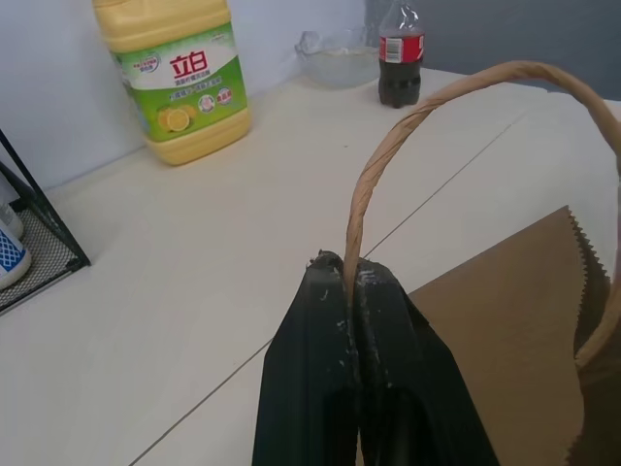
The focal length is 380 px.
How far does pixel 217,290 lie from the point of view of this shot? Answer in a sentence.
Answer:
Measured from the camera, pixel 217,290 is 0.327m away.
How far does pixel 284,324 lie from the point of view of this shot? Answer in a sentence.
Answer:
Measured from the camera, pixel 284,324 is 0.070m away.
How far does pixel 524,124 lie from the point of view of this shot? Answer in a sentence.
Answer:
Measured from the camera, pixel 524,124 is 0.457m away.
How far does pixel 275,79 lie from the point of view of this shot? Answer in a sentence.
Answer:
Measured from the camera, pixel 275,79 is 0.655m away.
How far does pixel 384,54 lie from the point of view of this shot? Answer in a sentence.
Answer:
Measured from the camera, pixel 384,54 is 0.503m away.
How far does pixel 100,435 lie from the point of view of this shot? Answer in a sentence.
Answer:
Measured from the camera, pixel 100,435 is 0.243m away.
